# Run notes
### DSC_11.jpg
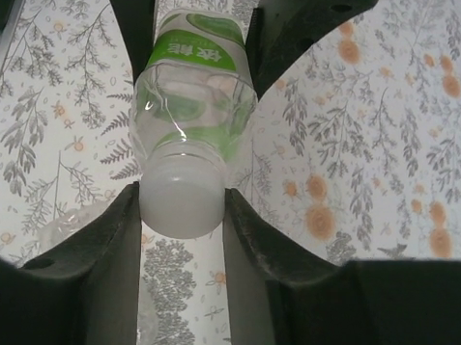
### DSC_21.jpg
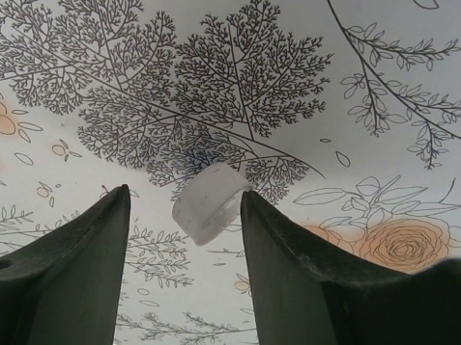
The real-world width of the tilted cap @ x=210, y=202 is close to three centimetres.
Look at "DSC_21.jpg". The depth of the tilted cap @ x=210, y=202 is fourteen centimetres.
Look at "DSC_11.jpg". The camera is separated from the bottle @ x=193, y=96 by sixteen centimetres.
